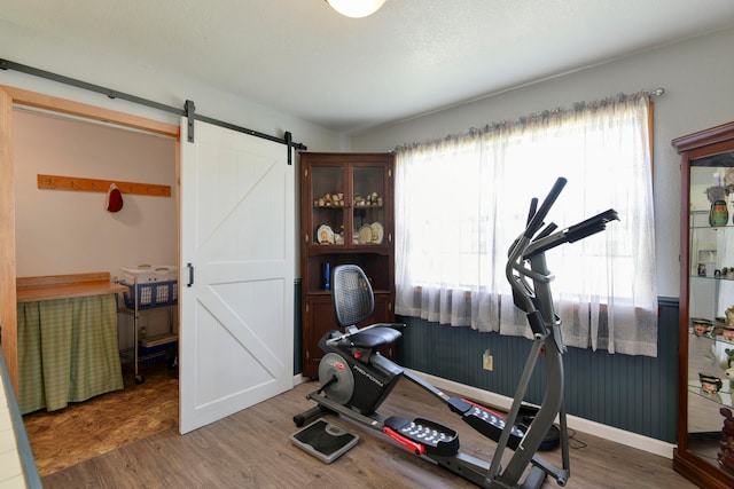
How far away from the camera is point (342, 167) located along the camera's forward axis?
3.17 metres

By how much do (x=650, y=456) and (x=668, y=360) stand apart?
1.99 ft

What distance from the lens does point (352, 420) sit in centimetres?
233

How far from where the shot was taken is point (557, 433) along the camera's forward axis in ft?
7.06

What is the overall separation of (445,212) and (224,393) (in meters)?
2.35

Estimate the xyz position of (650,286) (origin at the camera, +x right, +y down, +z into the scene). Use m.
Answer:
(1.75, 0.26, 1.98)

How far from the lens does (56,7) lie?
163 centimetres

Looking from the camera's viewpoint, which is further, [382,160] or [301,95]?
[382,160]

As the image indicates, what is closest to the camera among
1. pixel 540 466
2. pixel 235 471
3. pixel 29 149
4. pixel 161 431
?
pixel 540 466

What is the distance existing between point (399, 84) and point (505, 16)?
2.95ft

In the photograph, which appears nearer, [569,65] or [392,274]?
[569,65]

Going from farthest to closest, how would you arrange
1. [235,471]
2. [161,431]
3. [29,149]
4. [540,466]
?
[29,149] > [161,431] > [235,471] > [540,466]

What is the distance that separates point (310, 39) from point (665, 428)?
10.5 ft

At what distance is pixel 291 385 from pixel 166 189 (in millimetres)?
2774

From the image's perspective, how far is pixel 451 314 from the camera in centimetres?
283

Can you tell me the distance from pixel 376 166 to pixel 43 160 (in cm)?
324

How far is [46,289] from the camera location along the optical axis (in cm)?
294

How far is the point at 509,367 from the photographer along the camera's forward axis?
2592 mm

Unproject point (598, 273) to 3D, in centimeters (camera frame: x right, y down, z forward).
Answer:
(155, 19, 215)

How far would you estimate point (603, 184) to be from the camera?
213 centimetres

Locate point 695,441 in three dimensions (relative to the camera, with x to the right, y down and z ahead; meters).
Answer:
(1.85, 1.11, 1.81)

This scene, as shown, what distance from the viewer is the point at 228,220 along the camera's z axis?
8.38 feet

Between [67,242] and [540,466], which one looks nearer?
[540,466]
